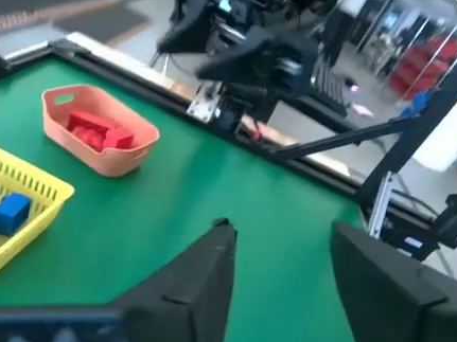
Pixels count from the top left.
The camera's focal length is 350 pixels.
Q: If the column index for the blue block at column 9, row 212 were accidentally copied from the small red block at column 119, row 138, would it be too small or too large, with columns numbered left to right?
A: too large
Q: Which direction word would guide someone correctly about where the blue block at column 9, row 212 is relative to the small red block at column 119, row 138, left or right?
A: left
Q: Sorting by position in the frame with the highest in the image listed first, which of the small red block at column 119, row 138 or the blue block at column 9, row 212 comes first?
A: the small red block
